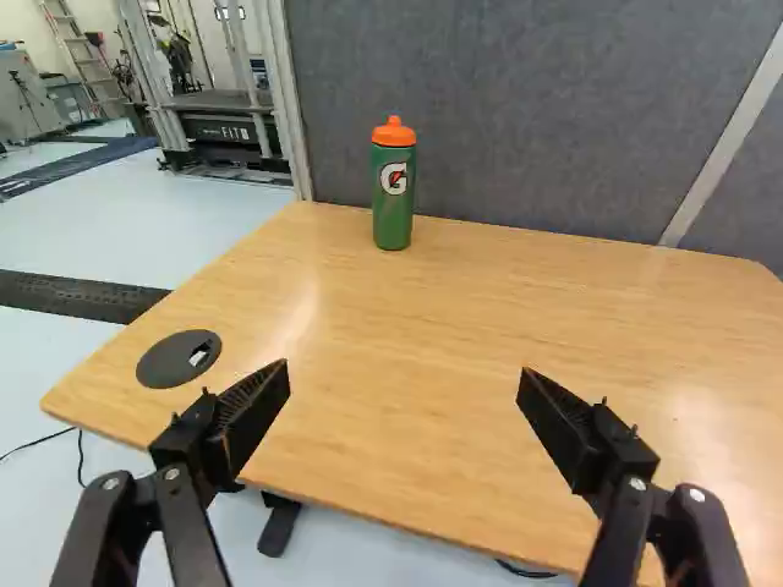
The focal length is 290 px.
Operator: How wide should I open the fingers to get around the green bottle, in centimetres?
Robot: 6.9 cm wide.
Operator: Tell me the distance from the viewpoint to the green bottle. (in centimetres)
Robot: I'd estimate 44.9 cm.
